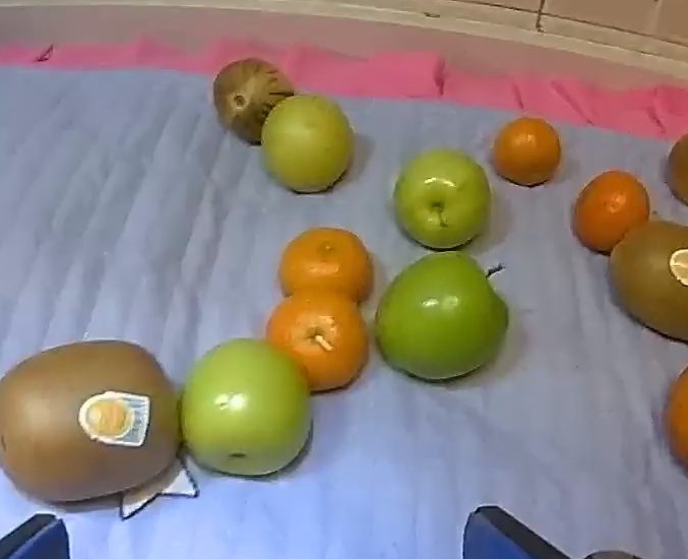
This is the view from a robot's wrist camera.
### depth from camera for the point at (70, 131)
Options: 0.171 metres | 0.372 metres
0.372 metres

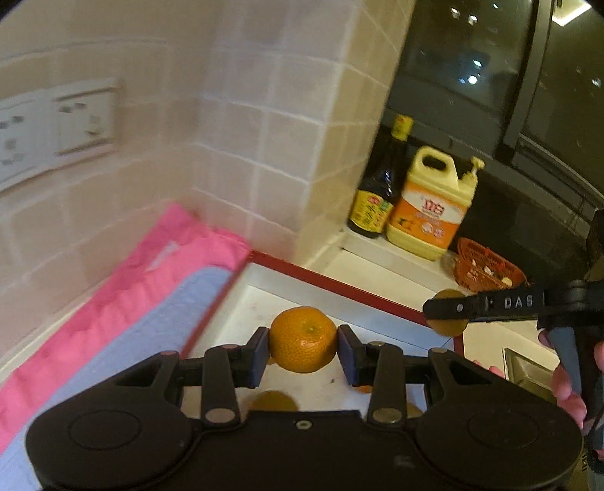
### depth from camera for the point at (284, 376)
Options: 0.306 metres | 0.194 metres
0.306 metres

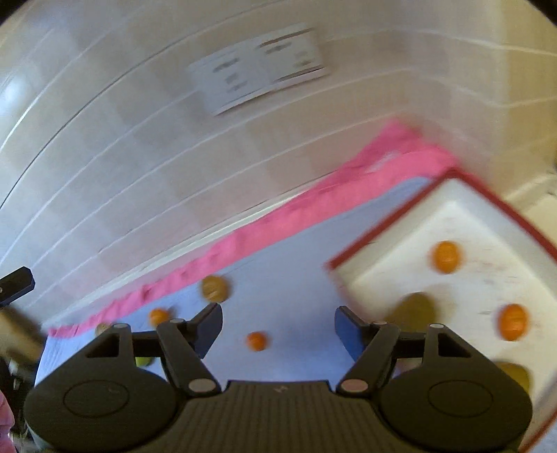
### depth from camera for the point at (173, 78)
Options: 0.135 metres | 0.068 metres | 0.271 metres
0.271 metres

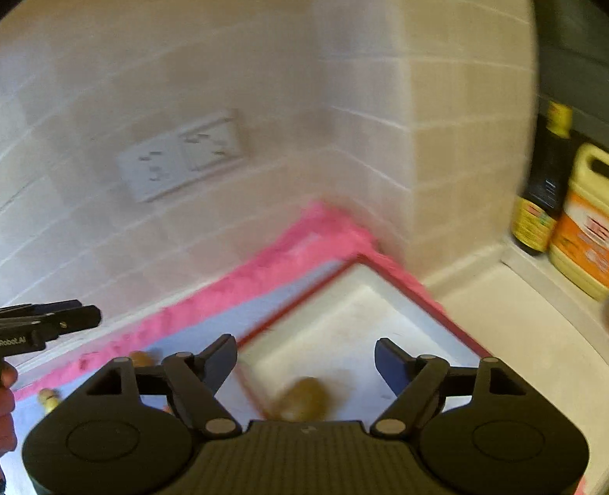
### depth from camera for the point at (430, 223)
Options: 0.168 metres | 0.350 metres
0.350 metres

